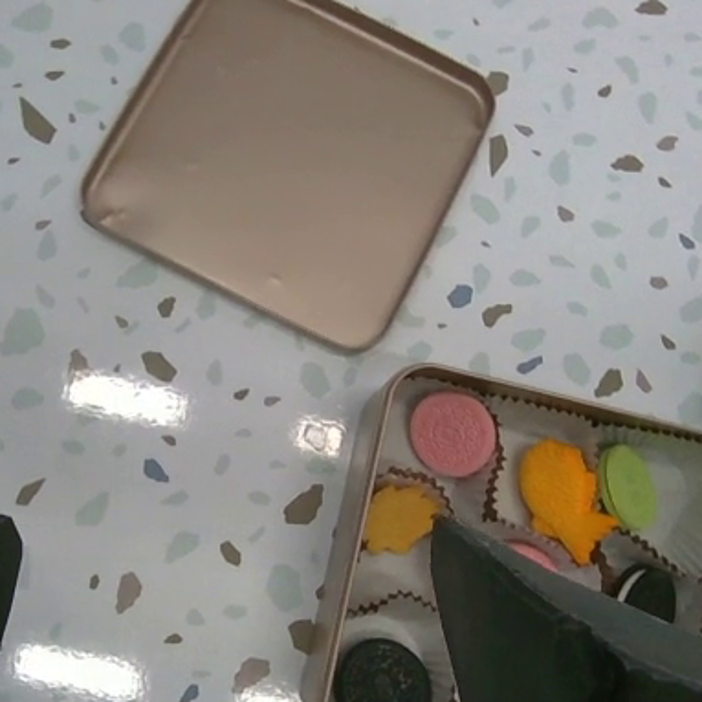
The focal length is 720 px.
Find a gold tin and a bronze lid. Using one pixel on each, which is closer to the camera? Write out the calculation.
Gold tin: at (580, 409), depth ≈ 35.0 cm
Bronze lid: at (286, 151), depth ≈ 40.5 cm
Comparison: 35.0 < 40.5
Closer to the camera: gold tin
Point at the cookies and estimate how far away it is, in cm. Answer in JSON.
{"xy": [561, 499], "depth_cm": 35.5}
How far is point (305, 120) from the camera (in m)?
0.41
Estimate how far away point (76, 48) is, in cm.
40.9
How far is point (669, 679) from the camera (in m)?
0.07
